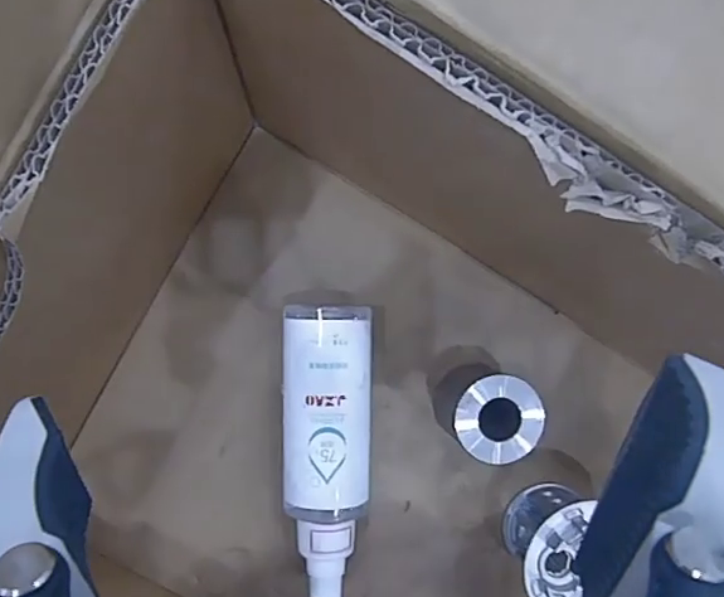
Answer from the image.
From the camera, the white spray bottle at pixel x=329, y=431 is more distant than the point at x=613, y=92 by 0.098 meters.
The estimated distance from the metal cylinder at pixel x=492, y=417 to the white spray bottle at pixel x=329, y=431 is 0.074 meters.
A straight line from the point at x=438, y=236 to the point at x=282, y=490 would be 0.147 meters long.
The segment joining the point at x=212, y=581 and the point at x=543, y=354 has a length of 0.200 meters.
The distance from the camera to the metal cylinder at pixel x=492, y=417 is 0.273 meters.
Relative to the camera, the point at x=212, y=581 sits at a depth of 0.294 meters.
The camera is separated from the point at x=233, y=318 by 0.299 meters.
The camera depth at the point at x=543, y=354 is 0.313 meters.
